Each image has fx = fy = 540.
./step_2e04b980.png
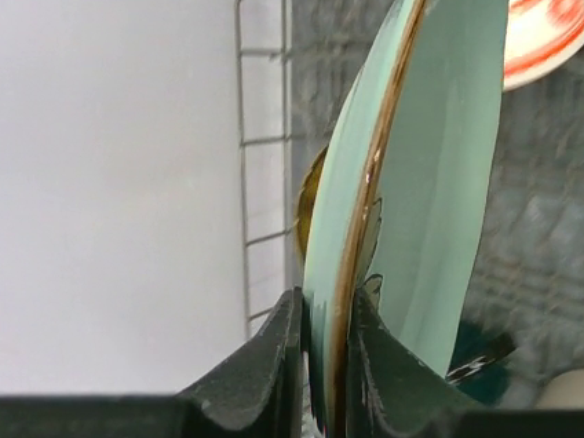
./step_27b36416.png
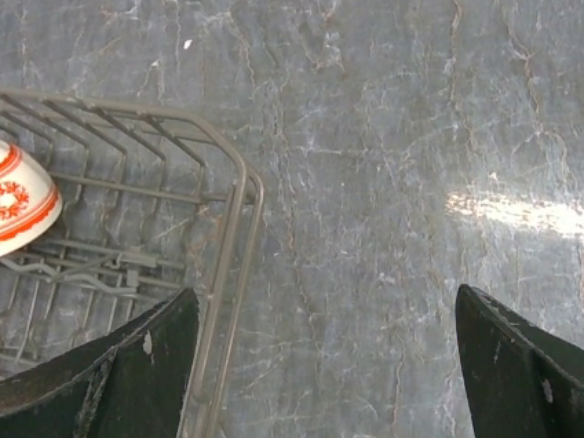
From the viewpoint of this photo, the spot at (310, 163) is 36.3 cm away.
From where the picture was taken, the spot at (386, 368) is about 32.9 cm away.
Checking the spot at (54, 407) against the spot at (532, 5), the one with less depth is the spot at (54, 407).
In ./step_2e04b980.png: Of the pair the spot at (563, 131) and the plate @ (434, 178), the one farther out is the spot at (563, 131).
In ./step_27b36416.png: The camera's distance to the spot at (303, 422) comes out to 33.2 cm.
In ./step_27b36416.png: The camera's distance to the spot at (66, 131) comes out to 38.2 cm.
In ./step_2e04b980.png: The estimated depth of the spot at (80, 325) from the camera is 51.0 cm.
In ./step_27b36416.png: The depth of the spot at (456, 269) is 33.1 cm.
